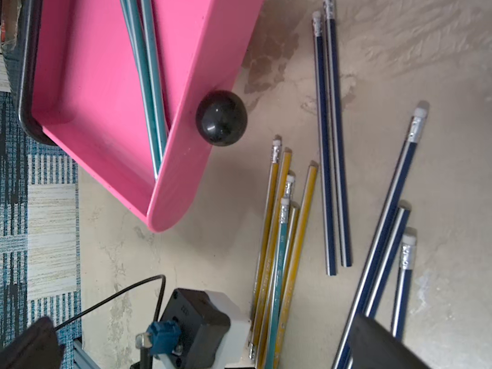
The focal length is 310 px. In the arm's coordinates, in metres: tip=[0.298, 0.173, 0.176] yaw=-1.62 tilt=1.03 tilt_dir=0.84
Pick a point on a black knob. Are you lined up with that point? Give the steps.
Black knob: pixel (220, 117)
Where the gripper would land, going straight down: (405, 268)
Offset right in the picture: about -0.050 m
Offset up in the picture: about 0.083 m
Picture right, in the arm's axes = (cos(yaw), sin(yaw)) = (cos(-1.62), sin(-1.62)) = (-0.049, -0.999)
Picture up, in the arm's axes = (-sin(yaw), cos(yaw)) = (0.999, -0.049)
Move = offset right * picture right + offset up * picture up = -0.050 * (-0.049, -0.999) + 0.083 * (0.999, -0.049) = (0.085, 0.046) m
Target = tip + move = (0.298, 0.173) + (0.085, 0.046) = (0.383, 0.219) m
Length of the move = sqrt(0.085^2 + 0.046^2) = 0.097 m
Lined up (within 0.02 m)? 0.097 >= 0.02, so no
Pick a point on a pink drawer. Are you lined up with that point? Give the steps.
Pink drawer: pixel (93, 58)
Where the gripper would land, going straight down: (405, 268)
Offset right in the picture: about -0.188 m
Offset up in the picture: about 0.154 m
Picture right, in the arm's axes = (cos(yaw), sin(yaw)) = (cos(-1.62), sin(-1.62)) = (-0.049, -0.999)
Picture up, in the arm's axes = (-sin(yaw), cos(yaw)) = (0.999, -0.049)
Move = offset right * picture right + offset up * picture up = -0.188 * (-0.049, -0.999) + 0.154 * (0.999, -0.049) = (0.163, 0.180) m
Target = tip + move = (0.298, 0.173) + (0.163, 0.180) = (0.461, 0.353) m
Length of the move = sqrt(0.163^2 + 0.180^2) = 0.243 m
Lined up (within 0.02 m)? 0.243 >= 0.02, so no
